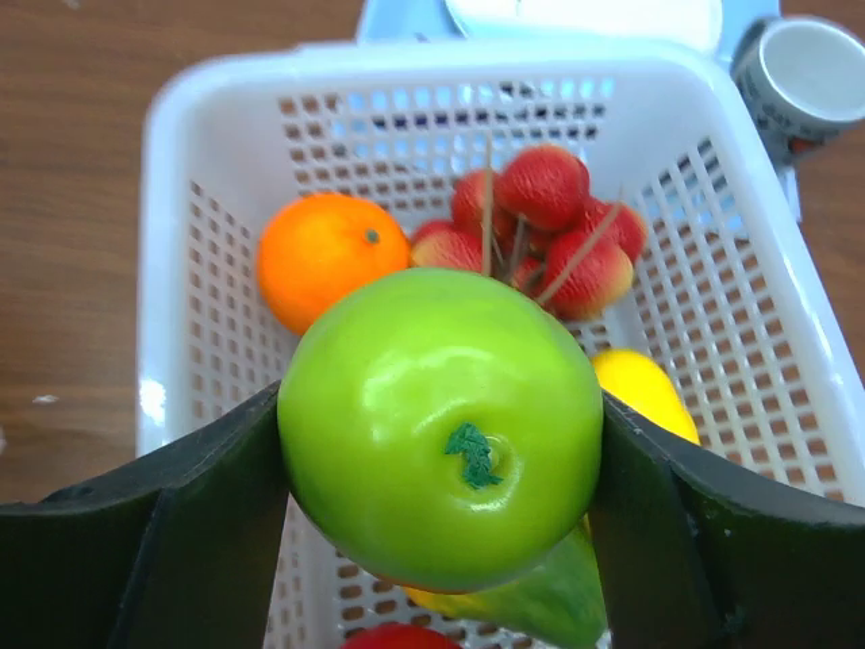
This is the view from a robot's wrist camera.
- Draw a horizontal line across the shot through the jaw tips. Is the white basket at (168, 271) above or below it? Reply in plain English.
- The white basket at (168, 271) appears above the jaw tips in the shot.
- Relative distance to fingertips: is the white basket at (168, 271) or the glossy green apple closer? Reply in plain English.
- The glossy green apple, it's closer.
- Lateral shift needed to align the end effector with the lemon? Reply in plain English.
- It comes to 93mm to the right.
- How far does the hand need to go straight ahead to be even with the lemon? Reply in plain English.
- It's 49mm.
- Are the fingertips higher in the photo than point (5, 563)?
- Yes.
